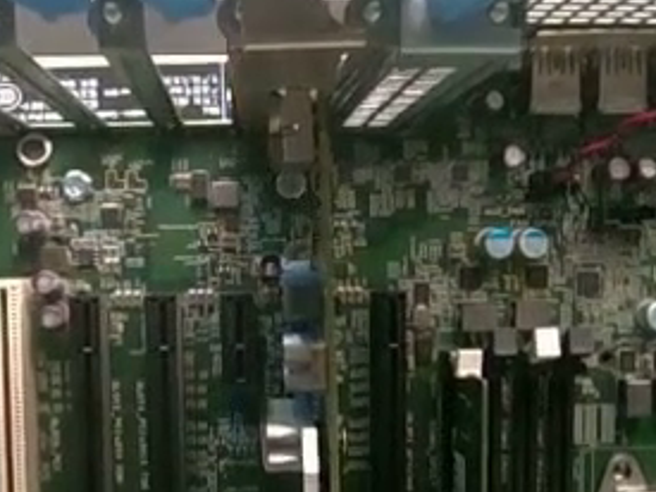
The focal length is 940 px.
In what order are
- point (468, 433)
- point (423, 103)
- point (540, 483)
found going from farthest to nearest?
point (540, 483) > point (468, 433) > point (423, 103)

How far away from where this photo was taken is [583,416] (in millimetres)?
266

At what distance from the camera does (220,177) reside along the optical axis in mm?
259

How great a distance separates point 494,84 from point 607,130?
0.035 meters

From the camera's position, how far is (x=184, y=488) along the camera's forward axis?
0.837ft

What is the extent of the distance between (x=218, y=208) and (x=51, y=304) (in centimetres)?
5.2

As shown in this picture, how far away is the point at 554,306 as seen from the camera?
266mm

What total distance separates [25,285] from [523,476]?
14.7 cm

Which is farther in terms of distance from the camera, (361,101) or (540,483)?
(540,483)

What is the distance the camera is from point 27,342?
244 mm

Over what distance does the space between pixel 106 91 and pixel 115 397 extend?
0.272 ft

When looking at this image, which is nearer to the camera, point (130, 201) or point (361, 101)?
point (361, 101)

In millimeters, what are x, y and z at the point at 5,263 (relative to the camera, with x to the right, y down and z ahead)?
(-88, 5, 253)

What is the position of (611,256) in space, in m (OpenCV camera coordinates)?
(0.079, 0.003, 0.268)

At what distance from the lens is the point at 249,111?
8.62 inches

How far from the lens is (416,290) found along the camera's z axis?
0.862ft

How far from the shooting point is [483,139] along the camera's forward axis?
26.4 cm

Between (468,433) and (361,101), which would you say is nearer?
(361,101)

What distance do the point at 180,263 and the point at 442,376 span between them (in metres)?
0.079

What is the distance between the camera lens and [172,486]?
25.5 cm

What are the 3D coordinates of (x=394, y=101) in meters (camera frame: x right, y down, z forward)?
(0.014, -0.031, 0.210)

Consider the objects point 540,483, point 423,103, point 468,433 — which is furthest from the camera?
point 540,483

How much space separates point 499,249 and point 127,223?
0.333 feet
